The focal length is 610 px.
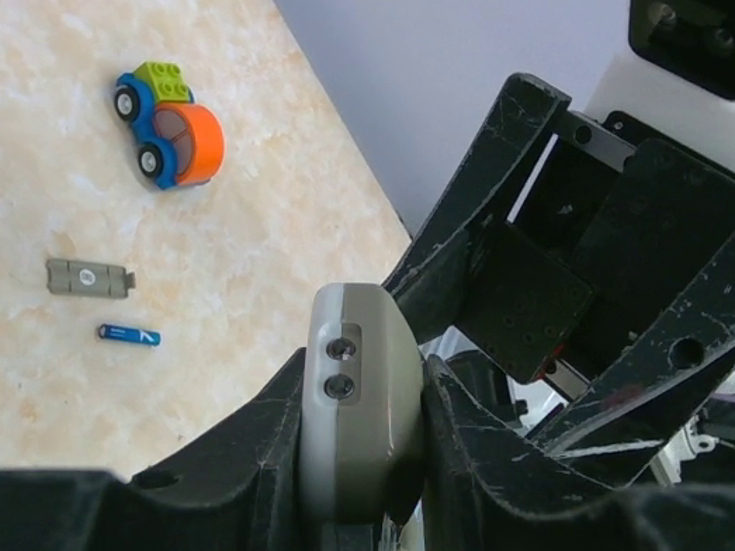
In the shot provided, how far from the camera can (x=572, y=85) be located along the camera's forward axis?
0.707 metres

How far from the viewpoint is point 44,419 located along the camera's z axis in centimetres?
36.5

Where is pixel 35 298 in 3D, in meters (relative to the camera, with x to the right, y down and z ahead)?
(-0.211, 0.015, 0.383)

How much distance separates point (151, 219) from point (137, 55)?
151 millimetres

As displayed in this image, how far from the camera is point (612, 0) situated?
65.0 centimetres

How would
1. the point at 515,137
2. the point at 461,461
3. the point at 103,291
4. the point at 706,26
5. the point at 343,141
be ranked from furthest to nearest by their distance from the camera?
1. the point at 343,141
2. the point at 103,291
3. the point at 515,137
4. the point at 706,26
5. the point at 461,461

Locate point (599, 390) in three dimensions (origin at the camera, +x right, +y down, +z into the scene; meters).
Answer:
(0.064, 0.031, 0.166)

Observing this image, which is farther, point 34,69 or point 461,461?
point 34,69

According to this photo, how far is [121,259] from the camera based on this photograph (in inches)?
17.45

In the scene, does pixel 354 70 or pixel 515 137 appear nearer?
pixel 515 137

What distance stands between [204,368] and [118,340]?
0.075 metres

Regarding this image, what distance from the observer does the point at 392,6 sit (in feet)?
2.408

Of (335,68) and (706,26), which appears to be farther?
(335,68)

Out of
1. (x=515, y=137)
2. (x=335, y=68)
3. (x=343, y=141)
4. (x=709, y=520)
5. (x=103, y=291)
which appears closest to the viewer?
(x=709, y=520)

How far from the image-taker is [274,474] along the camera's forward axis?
76 millimetres

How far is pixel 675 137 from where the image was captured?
0.192 m

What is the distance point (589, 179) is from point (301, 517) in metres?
0.160

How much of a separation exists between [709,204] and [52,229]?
1.271ft

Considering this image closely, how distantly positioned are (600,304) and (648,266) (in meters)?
0.021

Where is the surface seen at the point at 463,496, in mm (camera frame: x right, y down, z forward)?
(11, 26, 70)

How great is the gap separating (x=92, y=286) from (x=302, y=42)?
50.2 cm

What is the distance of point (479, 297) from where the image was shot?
232 mm

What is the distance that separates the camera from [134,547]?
0.132 ft
